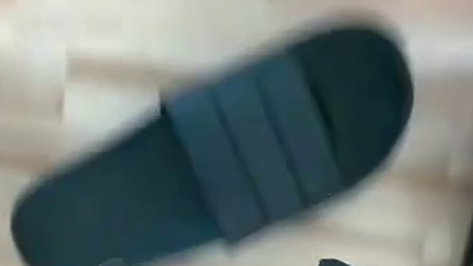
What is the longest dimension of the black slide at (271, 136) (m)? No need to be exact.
0.27 meters
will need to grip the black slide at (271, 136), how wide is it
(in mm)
85 millimeters
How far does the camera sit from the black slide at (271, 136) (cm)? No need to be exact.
25 centimeters
